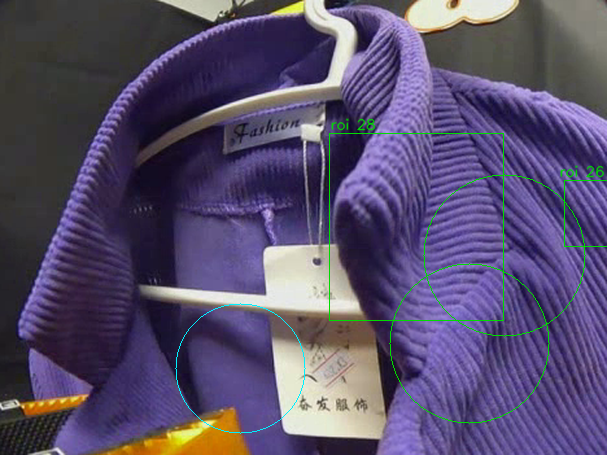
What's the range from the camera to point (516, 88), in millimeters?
Approximately 124 mm.
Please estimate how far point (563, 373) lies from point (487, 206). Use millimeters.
That's roughly 63 mm.
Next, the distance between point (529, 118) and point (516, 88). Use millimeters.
Close to 16 mm.
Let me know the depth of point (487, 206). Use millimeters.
About 114 mm from the camera.
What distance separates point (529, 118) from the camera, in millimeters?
Roughly 117 mm from the viewpoint.
